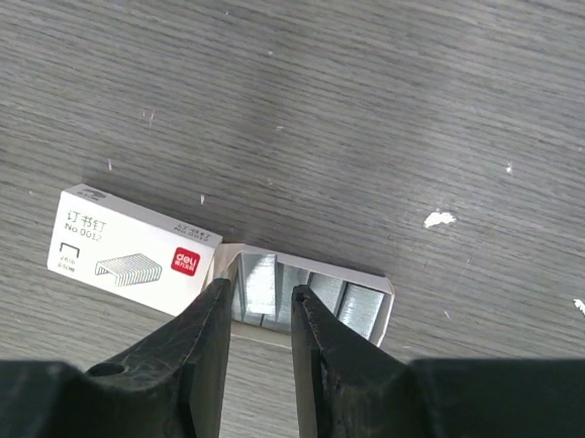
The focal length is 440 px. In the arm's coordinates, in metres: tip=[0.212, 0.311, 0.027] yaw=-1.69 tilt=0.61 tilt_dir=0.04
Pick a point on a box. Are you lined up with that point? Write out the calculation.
Box: pixel (127, 249)
Going straight down, the gripper lands at: (261, 285)
Error right in the picture ≈ -0.044 m
Error up in the picture ≈ 0.015 m
Picture right, in the arm's axes = (cos(yaw), sin(yaw)) = (cos(-1.69), sin(-1.69)) = (-0.119, -0.993)
Picture up, in the arm's axes = (-sin(yaw), cos(yaw)) = (0.993, -0.119)
Move = error right · picture right + error up · picture up = -0.044 · (-0.119, -0.993) + 0.015 · (0.993, -0.119) = (0.020, 0.042) m
Target = tip + move = (0.212, 0.311) + (0.020, 0.042) = (0.232, 0.353) m
Length of the move = √(0.020² + 0.042²) = 0.047 m
Lined up (within 0.02 m)? 0.047 ≥ 0.02, so no
